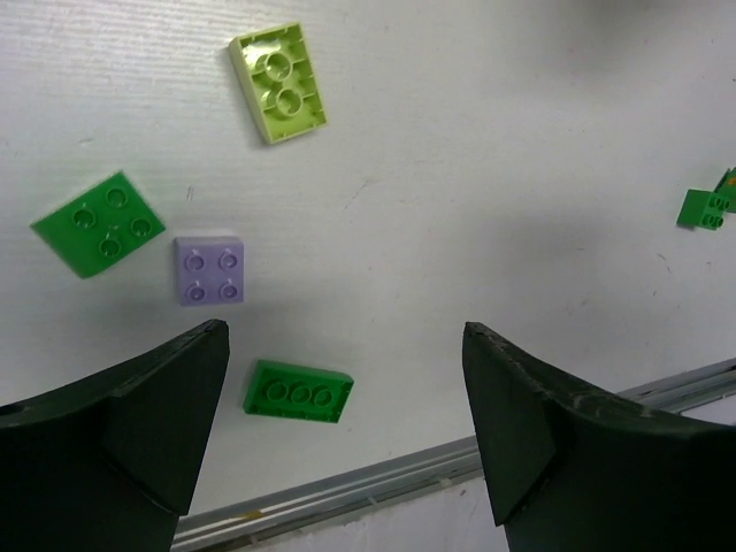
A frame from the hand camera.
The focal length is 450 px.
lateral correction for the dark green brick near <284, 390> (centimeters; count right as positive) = -4
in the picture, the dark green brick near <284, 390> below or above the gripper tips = below
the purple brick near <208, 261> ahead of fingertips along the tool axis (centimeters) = 7
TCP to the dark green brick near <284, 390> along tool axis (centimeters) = 4
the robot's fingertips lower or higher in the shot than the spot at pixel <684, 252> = lower
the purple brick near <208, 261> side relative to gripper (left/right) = left
